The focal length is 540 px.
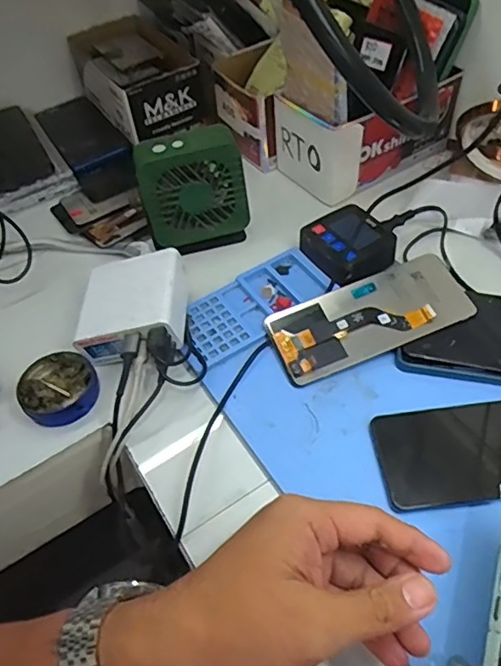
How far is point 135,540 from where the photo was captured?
19.99 inches

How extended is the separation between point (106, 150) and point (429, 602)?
23.04 inches

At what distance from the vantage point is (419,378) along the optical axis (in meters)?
0.43

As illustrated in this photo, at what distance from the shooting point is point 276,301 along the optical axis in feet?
1.60

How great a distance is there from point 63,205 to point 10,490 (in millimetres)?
340

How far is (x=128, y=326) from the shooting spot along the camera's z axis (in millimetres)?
433

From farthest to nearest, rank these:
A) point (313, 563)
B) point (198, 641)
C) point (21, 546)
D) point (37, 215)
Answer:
point (37, 215), point (21, 546), point (313, 563), point (198, 641)

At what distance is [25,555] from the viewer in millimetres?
485

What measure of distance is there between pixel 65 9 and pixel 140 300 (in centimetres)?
44.7

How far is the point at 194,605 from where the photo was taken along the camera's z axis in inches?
9.83

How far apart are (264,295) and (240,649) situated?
0.31 metres

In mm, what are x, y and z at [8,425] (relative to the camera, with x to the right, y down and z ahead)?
(-194, 74, 440)

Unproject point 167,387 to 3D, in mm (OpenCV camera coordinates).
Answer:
(-67, 44, 440)

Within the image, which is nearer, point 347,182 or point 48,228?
point 347,182

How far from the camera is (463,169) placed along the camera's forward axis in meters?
0.53

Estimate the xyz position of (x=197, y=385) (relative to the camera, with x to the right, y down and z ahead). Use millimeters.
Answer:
(-43, 42, 443)

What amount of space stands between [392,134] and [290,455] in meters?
0.36

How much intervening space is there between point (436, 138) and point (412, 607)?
0.51m

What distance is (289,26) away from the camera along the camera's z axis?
0.49m

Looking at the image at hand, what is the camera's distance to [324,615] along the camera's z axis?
0.24 meters

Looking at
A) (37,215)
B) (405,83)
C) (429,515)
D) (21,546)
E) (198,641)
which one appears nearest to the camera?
(198,641)

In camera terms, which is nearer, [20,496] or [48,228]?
[20,496]

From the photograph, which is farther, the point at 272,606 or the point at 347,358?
the point at 347,358
